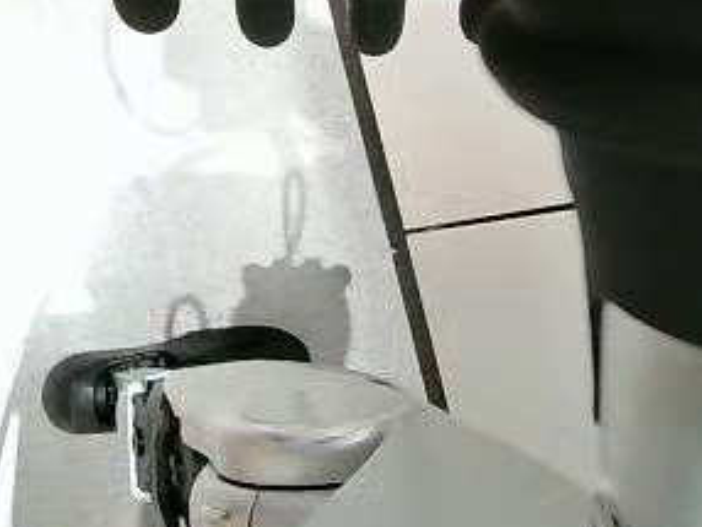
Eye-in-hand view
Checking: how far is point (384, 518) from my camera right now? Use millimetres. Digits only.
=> 229
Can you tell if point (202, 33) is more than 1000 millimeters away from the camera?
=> No
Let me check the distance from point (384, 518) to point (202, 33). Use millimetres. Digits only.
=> 470
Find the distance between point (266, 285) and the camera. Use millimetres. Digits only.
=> 606
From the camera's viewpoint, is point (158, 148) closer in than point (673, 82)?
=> No
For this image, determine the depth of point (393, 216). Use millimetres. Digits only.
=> 626
